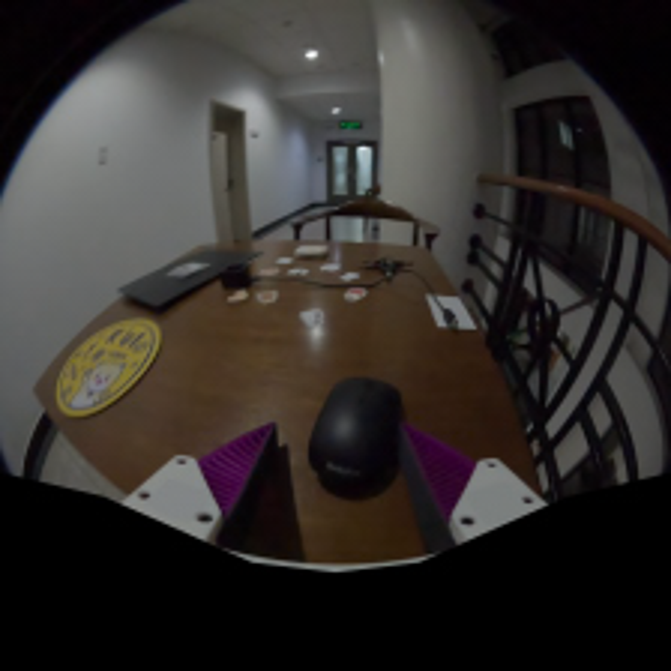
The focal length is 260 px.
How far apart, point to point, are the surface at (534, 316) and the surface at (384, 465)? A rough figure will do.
approximately 35 in
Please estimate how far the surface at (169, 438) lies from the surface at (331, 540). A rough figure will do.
approximately 6 in
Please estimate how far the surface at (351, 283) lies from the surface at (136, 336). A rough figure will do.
approximately 15 in
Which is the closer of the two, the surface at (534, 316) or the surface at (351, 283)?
the surface at (351, 283)
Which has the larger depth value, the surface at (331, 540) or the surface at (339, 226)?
the surface at (339, 226)
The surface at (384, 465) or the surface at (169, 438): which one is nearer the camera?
the surface at (384, 465)
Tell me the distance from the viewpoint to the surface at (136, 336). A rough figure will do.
approximately 12 in
